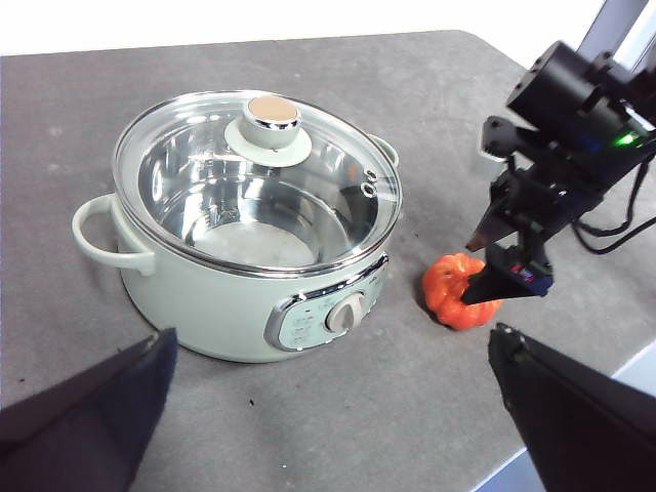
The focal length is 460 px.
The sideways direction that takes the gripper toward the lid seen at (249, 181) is left.
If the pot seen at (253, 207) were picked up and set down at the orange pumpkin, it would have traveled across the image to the right.
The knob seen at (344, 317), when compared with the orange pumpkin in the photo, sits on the left.
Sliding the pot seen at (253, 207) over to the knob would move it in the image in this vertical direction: down.
